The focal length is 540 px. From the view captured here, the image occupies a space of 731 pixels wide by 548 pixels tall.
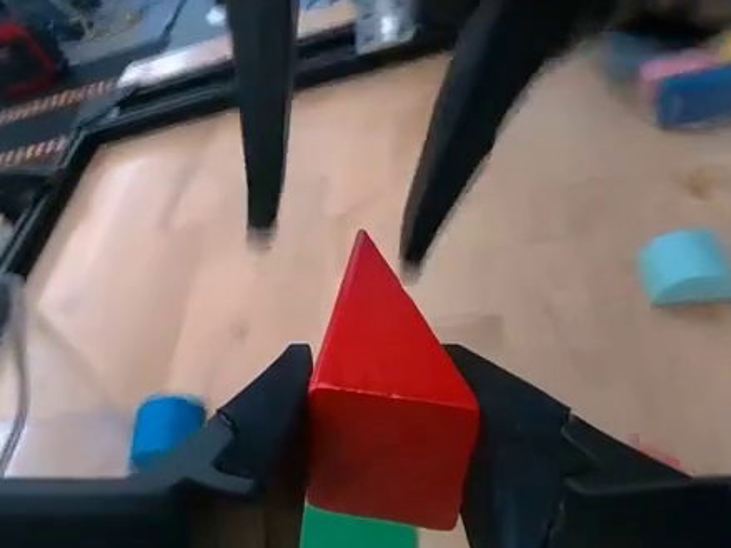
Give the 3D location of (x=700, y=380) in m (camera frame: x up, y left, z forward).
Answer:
(-0.044, -0.139, 0.233)

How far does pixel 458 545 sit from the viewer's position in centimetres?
21.1

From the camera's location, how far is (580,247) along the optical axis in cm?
29.7

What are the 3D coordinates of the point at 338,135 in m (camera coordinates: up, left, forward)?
(0.109, 0.022, 0.428)

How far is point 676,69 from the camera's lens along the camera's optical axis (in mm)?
330

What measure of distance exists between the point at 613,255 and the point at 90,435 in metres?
0.299

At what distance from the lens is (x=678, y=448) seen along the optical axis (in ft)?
0.714

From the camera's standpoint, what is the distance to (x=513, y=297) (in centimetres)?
28.5

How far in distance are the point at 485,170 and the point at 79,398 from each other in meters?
0.290

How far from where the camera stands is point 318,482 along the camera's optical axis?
85mm

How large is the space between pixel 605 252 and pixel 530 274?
0.039m

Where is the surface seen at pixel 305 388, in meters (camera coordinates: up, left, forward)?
(-0.018, 0.010, 0.084)

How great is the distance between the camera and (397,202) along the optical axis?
0.358m

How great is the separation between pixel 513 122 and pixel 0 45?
360.9 cm

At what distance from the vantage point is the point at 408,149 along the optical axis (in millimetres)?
394

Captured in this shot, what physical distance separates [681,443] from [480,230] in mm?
150

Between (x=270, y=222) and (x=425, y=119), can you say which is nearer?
(x=270, y=222)

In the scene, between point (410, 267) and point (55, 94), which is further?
point (55, 94)

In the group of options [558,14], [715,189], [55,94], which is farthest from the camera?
[55,94]

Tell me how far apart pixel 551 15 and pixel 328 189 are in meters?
0.281

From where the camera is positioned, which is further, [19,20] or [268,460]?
[19,20]

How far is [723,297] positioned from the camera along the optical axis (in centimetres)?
25.3

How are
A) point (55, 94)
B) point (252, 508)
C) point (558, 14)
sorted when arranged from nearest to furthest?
point (252, 508)
point (558, 14)
point (55, 94)
